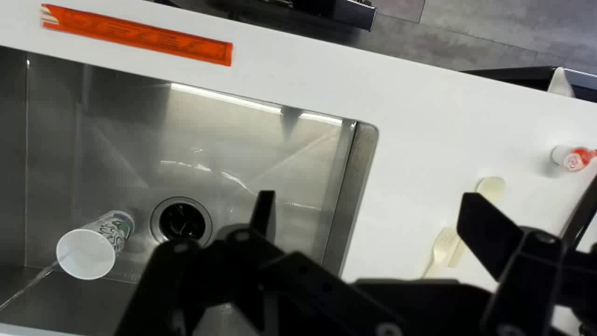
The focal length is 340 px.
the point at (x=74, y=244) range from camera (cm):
53.0
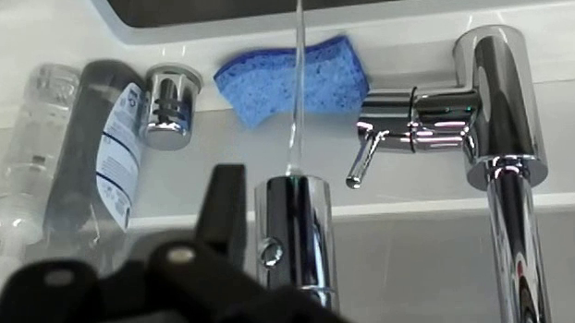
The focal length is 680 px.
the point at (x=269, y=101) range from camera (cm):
53.0
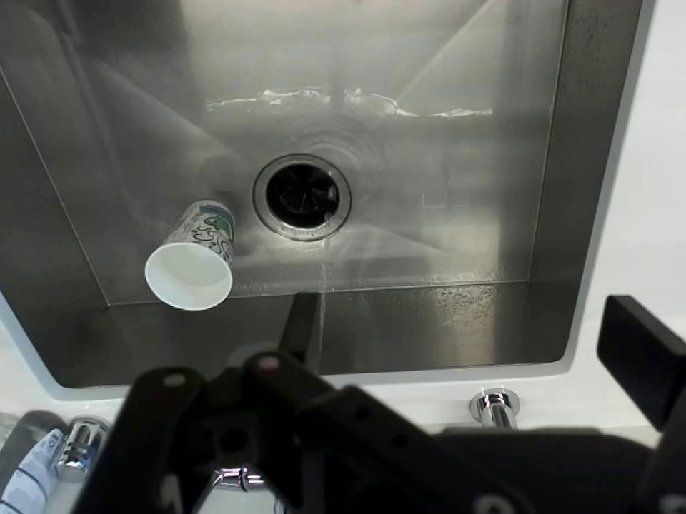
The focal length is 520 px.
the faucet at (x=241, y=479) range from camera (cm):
51.9
